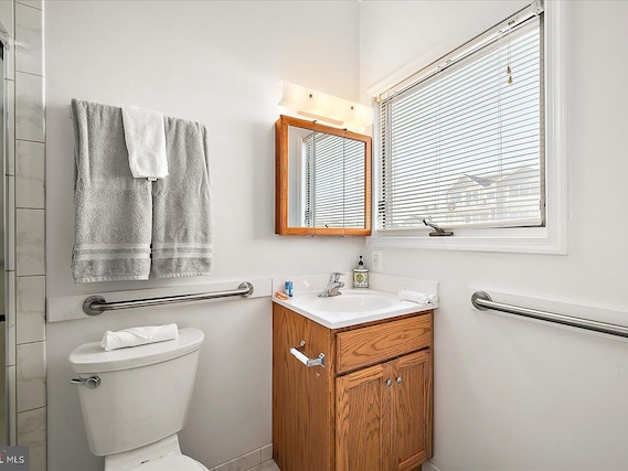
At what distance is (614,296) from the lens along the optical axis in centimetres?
91

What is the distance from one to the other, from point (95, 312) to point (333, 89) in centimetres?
164

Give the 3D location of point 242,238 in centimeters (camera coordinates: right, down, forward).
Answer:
(-36, 2, 144)

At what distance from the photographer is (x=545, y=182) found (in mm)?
1062

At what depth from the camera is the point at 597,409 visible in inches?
37.3

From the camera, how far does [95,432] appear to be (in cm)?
96

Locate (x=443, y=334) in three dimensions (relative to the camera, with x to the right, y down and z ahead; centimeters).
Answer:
(59, 46, 138)

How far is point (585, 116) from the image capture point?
0.96 meters

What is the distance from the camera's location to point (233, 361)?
141 centimetres

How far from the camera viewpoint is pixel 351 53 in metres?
1.83

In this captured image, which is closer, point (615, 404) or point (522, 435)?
point (615, 404)

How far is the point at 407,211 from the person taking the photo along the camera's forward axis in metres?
1.60

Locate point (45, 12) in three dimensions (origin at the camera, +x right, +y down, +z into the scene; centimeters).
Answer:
(-99, -82, 105)

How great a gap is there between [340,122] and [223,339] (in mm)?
1296

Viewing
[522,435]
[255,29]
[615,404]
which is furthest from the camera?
[255,29]

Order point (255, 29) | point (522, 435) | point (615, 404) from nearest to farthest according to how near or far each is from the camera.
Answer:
1. point (615, 404)
2. point (522, 435)
3. point (255, 29)

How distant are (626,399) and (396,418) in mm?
742

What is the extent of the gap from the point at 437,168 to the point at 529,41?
552 millimetres

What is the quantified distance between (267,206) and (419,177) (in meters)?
0.80

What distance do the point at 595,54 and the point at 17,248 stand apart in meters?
2.01

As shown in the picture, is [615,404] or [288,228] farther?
[288,228]

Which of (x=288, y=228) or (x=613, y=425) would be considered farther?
(x=288, y=228)

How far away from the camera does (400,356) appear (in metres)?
1.28
